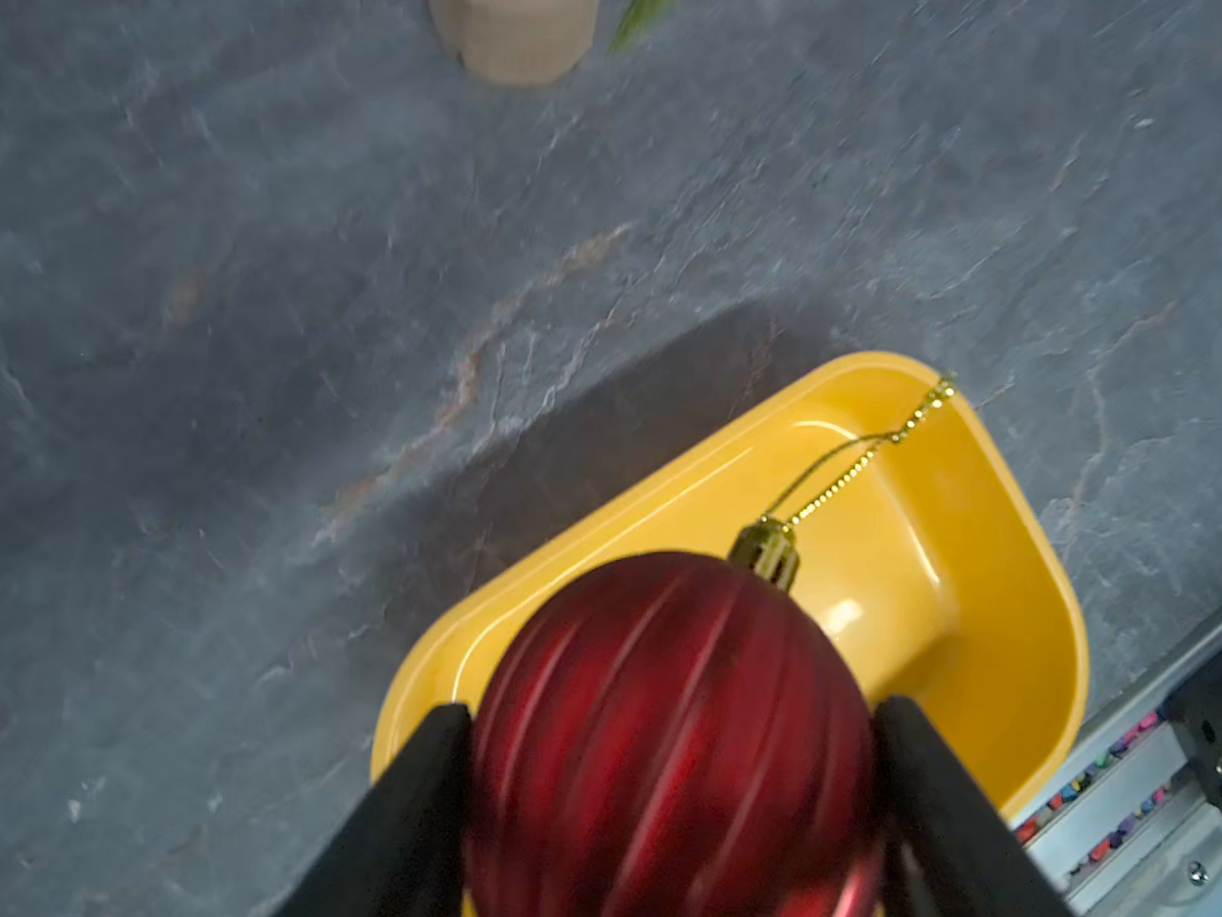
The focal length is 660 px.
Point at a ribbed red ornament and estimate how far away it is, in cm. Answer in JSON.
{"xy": [672, 756], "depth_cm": 6.7}
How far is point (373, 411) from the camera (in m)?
0.27
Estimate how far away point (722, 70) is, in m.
0.34
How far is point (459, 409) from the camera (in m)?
0.28
